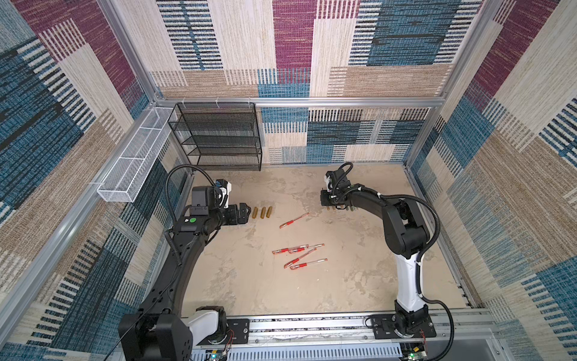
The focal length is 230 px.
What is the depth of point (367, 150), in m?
1.208
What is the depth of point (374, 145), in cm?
118.4
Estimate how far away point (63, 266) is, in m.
0.572
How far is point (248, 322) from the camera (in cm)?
76.3
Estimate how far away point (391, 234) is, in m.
0.588
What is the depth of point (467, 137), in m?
0.844
